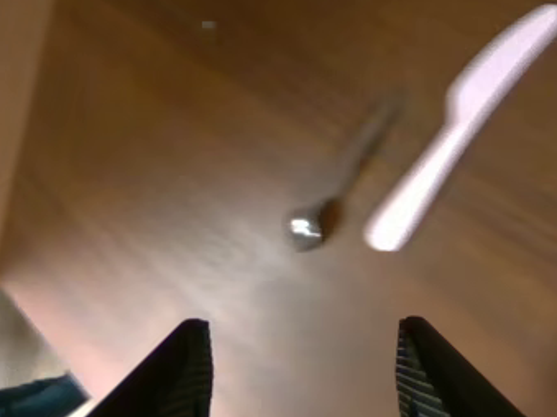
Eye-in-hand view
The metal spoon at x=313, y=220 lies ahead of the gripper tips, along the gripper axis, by 24 cm.
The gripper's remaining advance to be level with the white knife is 22 cm.
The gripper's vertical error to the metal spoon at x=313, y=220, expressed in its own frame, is 13 cm down.
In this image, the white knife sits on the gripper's right.
